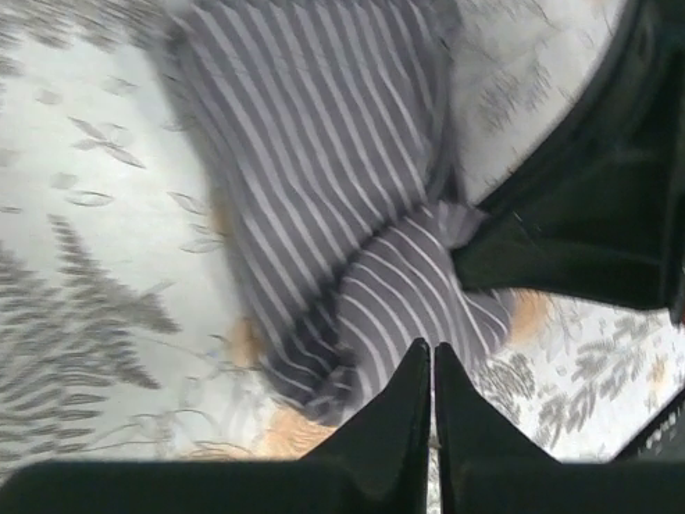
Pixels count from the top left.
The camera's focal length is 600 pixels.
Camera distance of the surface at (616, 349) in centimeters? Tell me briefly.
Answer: Roughly 28.7 cm from the viewpoint.
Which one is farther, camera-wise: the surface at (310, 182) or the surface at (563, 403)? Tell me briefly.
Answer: The surface at (563, 403), I'd say.
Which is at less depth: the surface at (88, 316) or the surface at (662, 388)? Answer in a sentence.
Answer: It looks like the surface at (88, 316) is nearer.
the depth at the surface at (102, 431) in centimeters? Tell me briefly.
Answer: About 19.9 cm.
